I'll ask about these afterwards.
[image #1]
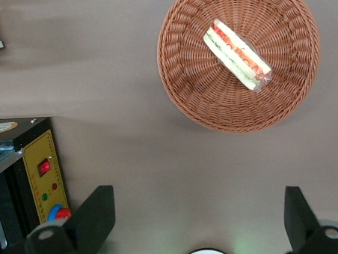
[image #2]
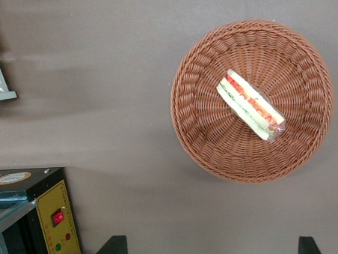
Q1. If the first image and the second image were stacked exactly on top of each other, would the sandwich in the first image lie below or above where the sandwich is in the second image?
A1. Above

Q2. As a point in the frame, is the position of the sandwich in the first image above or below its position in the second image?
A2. Above

